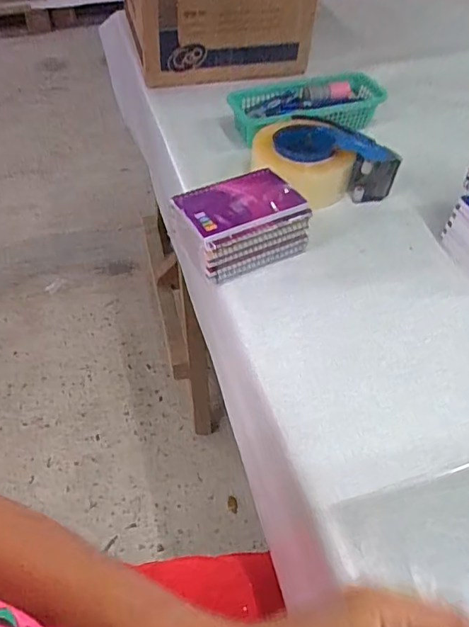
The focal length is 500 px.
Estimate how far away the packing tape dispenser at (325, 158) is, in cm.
62.7
